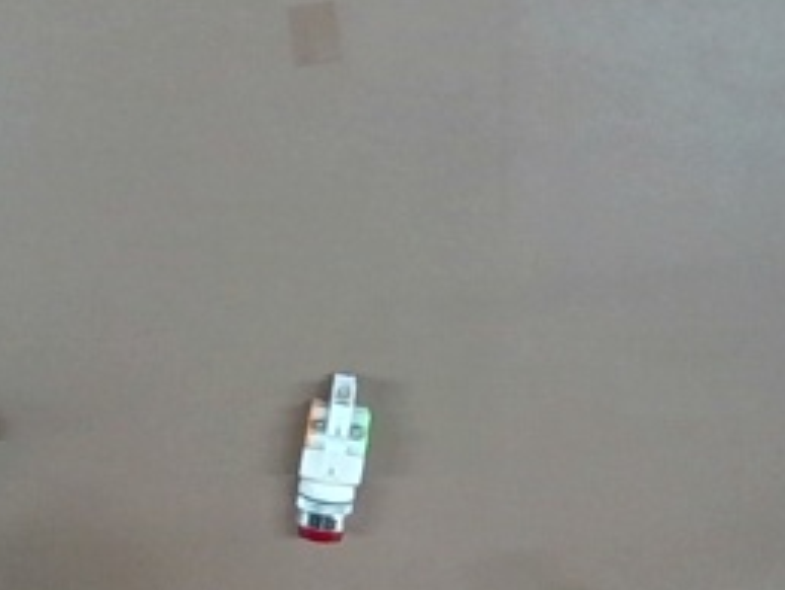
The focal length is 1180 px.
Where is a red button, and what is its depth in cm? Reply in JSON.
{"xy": [330, 460], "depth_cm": 57.6}
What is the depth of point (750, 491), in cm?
61.6
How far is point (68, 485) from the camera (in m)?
0.612
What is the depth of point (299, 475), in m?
0.613
